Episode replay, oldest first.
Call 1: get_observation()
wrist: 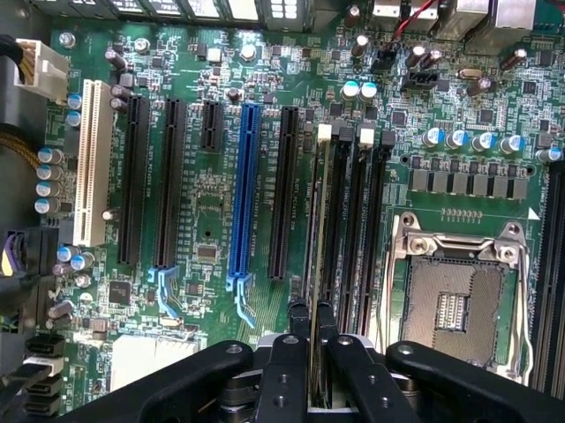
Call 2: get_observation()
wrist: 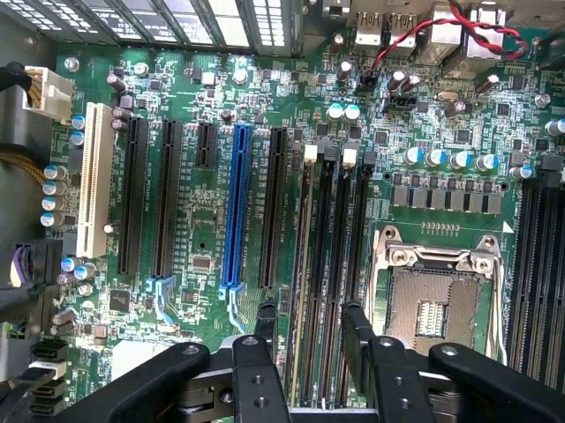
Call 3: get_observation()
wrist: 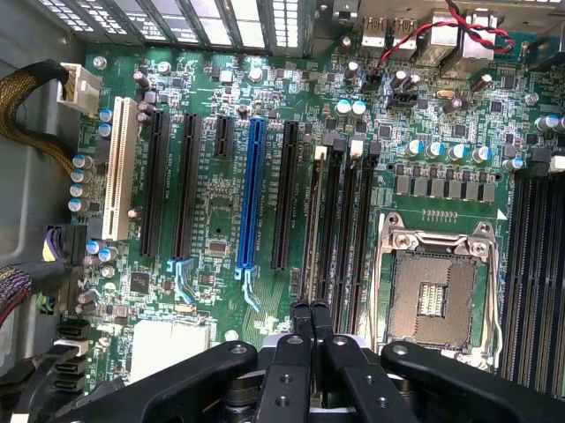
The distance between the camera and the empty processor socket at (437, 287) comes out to eight inches.
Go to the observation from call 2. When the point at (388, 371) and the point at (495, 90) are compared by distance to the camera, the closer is the point at (388, 371).
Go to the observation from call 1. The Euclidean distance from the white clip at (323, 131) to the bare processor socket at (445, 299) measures four inches.
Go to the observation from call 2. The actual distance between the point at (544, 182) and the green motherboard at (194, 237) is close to eight inches.
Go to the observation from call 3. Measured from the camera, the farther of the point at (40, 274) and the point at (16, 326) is the point at (16, 326).
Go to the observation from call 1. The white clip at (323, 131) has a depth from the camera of seven inches.
